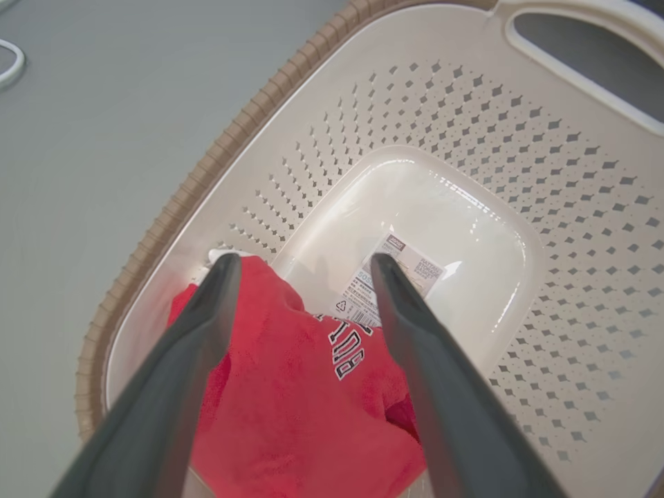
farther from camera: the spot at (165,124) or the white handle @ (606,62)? The spot at (165,124)
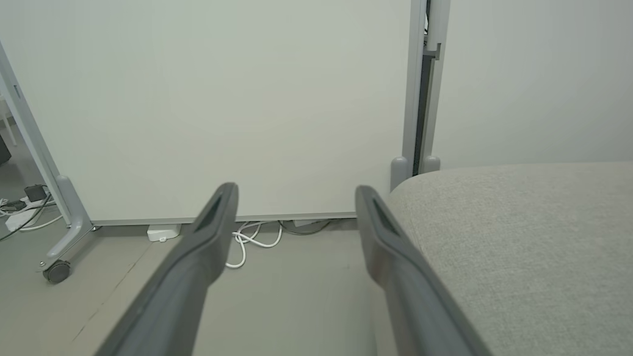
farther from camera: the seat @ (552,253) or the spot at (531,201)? The spot at (531,201)
